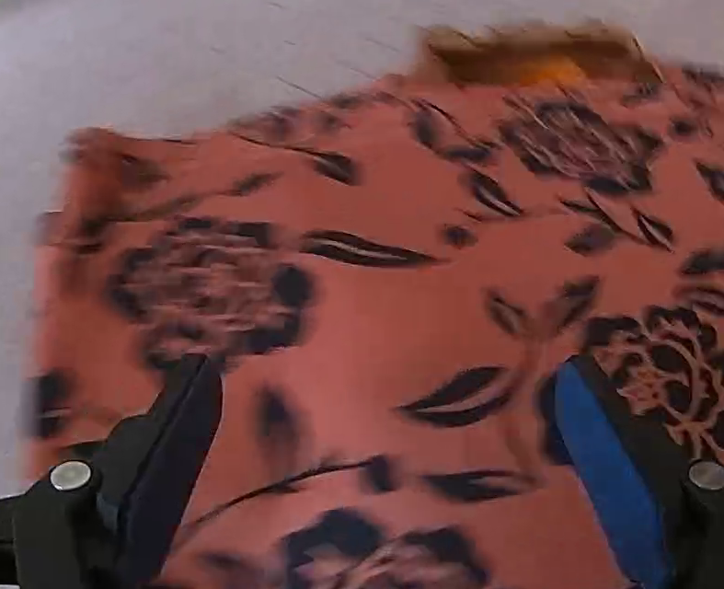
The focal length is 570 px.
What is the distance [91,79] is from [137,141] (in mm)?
148

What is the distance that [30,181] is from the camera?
0.301 m

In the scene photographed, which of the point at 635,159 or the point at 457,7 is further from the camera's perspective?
the point at 457,7

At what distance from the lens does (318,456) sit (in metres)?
0.173

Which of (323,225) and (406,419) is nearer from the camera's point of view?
(406,419)

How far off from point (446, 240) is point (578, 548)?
123 mm

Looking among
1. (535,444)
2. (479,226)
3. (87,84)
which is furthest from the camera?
(87,84)

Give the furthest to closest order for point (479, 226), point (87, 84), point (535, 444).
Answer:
point (87, 84) > point (479, 226) > point (535, 444)

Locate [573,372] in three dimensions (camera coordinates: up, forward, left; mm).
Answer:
(-17, 109, -43)

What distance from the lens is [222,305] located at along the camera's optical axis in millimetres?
206

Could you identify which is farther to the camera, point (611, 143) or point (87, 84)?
point (87, 84)

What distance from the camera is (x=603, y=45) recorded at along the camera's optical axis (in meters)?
0.293

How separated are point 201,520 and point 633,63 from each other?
31.8 cm

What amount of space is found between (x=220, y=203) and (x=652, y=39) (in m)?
0.345

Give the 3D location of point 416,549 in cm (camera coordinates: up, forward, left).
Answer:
(-7.6, 15.5, -1.5)

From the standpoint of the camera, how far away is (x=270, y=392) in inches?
7.31

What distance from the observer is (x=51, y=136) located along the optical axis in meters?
0.323

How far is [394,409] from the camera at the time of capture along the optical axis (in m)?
0.178

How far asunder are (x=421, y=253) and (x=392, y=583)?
11.9 cm

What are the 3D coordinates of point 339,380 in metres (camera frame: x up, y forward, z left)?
(-0.028, 0.185, 0.008)

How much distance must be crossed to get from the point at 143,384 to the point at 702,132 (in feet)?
0.918

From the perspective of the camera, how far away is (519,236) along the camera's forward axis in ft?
0.703

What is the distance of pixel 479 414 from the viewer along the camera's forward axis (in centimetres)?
17.6
